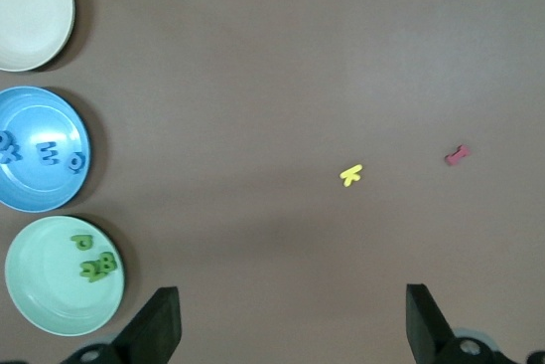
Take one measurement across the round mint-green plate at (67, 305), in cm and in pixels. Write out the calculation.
Physical size ≈ 19.6 cm
Edge pixels: (65, 217), (65, 335)
Size in the image = 335 - 217 = 118 px
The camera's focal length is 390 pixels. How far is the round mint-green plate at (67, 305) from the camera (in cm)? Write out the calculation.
Depth = focal length · physical size / size in the image = 390 · 19.6 / 118 = 64.8 cm
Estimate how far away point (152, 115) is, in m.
0.597
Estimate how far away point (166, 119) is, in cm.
59.6
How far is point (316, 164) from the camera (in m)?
0.581
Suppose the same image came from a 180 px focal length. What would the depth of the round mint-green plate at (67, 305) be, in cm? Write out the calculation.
Depth = focal length · physical size / size in the image = 180 · 19.6 / 118 = 29.9 cm
